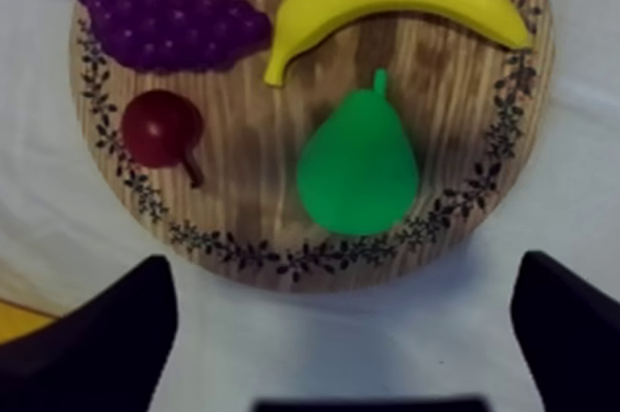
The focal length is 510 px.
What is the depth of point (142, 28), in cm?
28.3
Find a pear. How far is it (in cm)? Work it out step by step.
Location: (355, 172)
Endpoints: (333, 110), (378, 232)
Size in the image = √((378 − 333)² + (232 − 110)²) = 130 px
Physical size ≈ 7.6 cm
Distance = focal length × physical size ÷ size in the image = 510 × 7.6 ÷ 130 = 29.8 cm
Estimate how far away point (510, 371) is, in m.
0.36
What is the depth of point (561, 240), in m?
0.33
